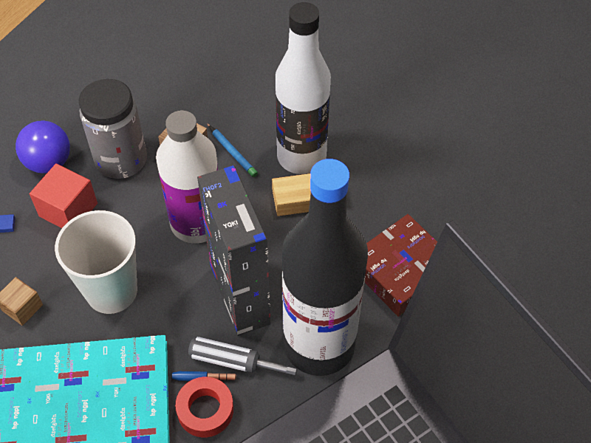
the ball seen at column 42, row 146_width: 0.058 metres
